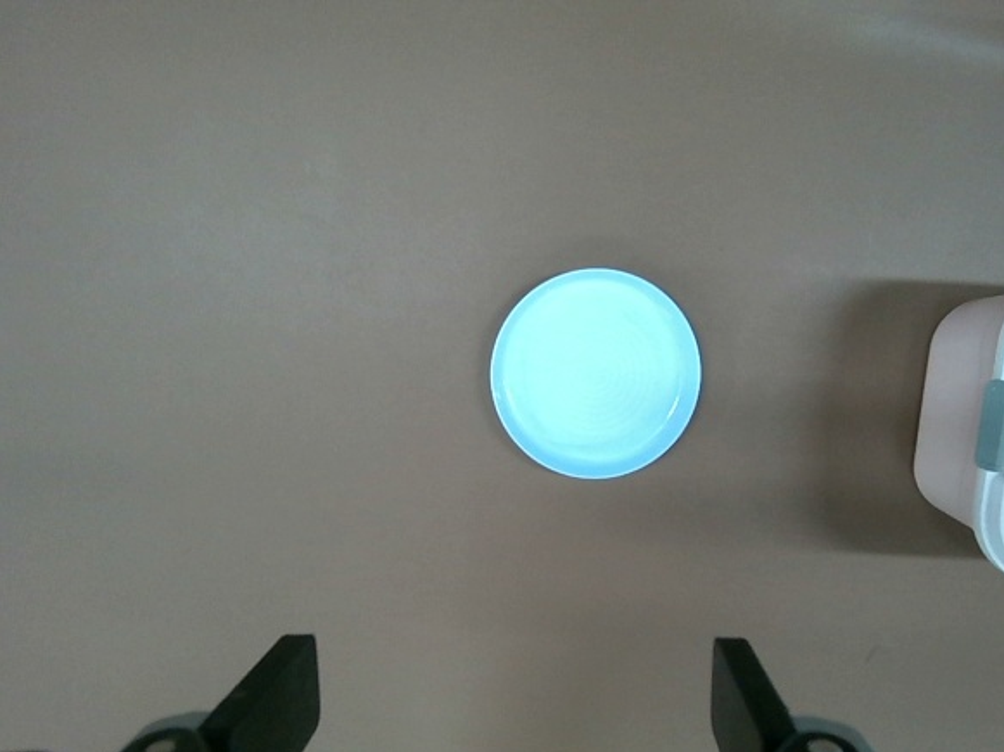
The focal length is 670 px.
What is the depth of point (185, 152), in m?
0.575
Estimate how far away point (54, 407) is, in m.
0.605
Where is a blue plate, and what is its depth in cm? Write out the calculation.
Position in the image: (595, 367)
Endpoints: (501, 420), (688, 327)
Size in the image = √((688 − 501)² + (420 − 327)²) = 209 px
True size ≈ 18.6 cm
Distance from the camera = focal length × true size ÷ size in the image = 670 × 18.6 ÷ 209 = 59.6 cm
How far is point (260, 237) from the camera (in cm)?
58.7
